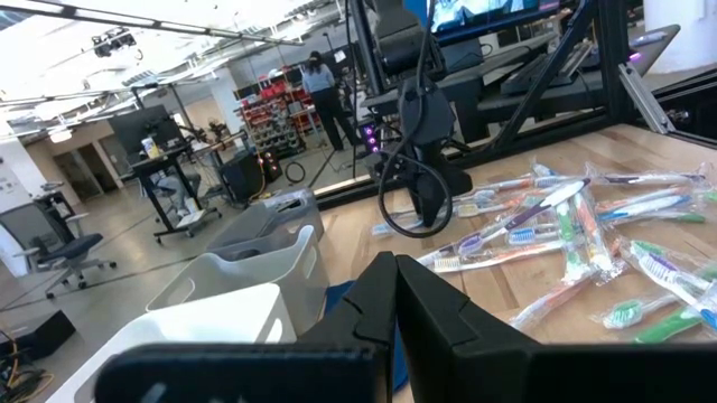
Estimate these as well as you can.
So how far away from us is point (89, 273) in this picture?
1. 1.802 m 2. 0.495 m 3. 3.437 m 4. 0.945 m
3.
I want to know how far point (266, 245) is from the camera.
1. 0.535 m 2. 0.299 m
1.
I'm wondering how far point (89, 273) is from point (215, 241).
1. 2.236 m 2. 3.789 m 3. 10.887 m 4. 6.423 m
2.
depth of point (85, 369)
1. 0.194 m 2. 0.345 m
2.
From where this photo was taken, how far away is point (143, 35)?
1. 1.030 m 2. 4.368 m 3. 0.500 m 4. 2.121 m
2.
